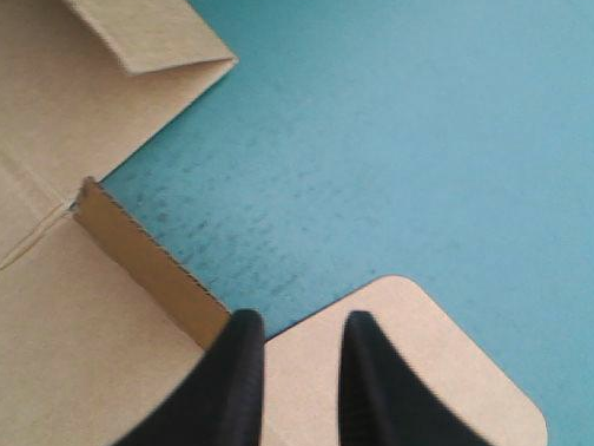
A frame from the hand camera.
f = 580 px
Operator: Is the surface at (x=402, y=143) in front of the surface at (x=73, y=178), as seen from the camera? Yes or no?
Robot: No.
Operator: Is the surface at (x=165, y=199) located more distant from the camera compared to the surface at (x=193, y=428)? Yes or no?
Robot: Yes.
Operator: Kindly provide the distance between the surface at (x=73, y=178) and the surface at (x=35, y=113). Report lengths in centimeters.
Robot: Approx. 3 centimeters.
